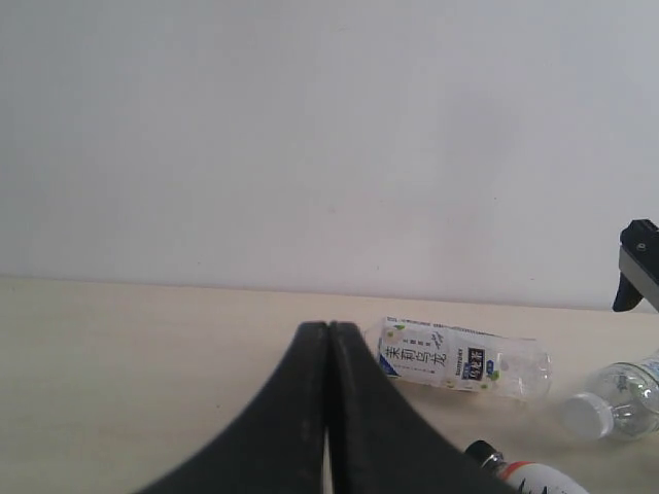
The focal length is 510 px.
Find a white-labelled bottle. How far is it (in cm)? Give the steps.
Location: (463, 363)
Edges: (377, 345), (550, 374)
Size in the image = sqrt((550 - 377)^2 + (374 - 345)^2) = 175 px
Real size: about 17.8 cm
Depth = focal length * real size / size in the image = 510 * 17.8 / 175 = 51.9 cm
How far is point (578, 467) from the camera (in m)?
0.445
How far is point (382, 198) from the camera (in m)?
0.699
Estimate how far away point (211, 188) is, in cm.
66.5
